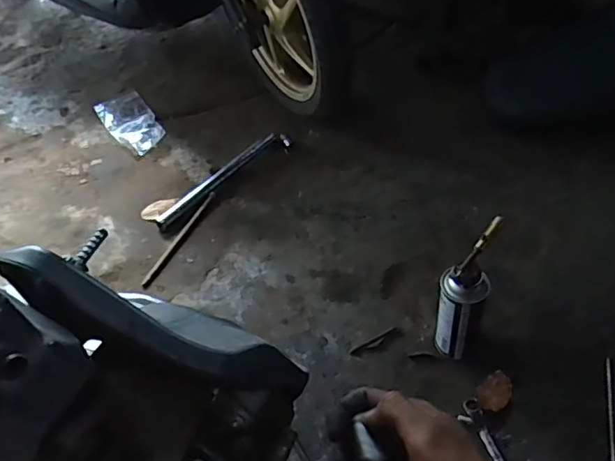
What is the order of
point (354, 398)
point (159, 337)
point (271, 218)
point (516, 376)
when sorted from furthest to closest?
point (271, 218)
point (516, 376)
point (354, 398)
point (159, 337)

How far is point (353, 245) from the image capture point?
1.017m

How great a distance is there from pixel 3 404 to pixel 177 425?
10.5 centimetres

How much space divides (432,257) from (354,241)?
149 mm

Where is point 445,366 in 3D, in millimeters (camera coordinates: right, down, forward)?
(215, 211, 824)

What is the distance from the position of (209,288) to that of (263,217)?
190 mm

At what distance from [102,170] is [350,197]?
56.0 centimetres

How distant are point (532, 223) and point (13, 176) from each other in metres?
1.107

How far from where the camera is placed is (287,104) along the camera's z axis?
1285 millimetres

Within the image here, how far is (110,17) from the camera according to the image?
1.274 m

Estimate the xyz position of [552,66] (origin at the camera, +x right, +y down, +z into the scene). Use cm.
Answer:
(54.8, -36.7, 117.6)

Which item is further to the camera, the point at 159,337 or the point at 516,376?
the point at 516,376

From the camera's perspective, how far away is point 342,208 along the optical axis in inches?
42.67

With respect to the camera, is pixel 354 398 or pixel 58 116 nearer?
pixel 354 398

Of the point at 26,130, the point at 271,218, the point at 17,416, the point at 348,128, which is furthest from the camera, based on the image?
the point at 26,130

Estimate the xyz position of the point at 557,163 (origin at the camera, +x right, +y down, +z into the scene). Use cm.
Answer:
(52.4, -14.0, 110.2)

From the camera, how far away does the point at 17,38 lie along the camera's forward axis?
1.689 meters

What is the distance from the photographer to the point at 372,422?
0.371 metres

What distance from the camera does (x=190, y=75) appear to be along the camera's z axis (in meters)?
1.604

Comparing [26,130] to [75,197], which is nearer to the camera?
[75,197]

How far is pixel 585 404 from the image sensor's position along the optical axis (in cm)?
73.8

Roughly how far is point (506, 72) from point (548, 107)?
0.476 ft

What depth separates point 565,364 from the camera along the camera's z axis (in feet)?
2.537
